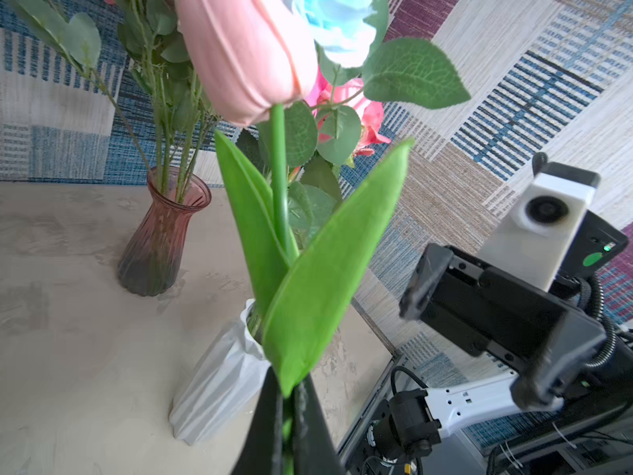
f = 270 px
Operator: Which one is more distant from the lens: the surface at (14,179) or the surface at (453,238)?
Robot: surface at (453,238)
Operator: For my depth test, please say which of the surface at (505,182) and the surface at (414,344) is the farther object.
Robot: surface at (414,344)
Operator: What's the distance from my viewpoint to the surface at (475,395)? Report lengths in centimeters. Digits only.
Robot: 49.3
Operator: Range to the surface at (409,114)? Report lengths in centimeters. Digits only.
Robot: 73.2
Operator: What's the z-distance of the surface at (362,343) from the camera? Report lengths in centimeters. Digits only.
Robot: 75.4
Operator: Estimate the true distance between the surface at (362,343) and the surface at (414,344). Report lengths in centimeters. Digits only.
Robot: 17.5
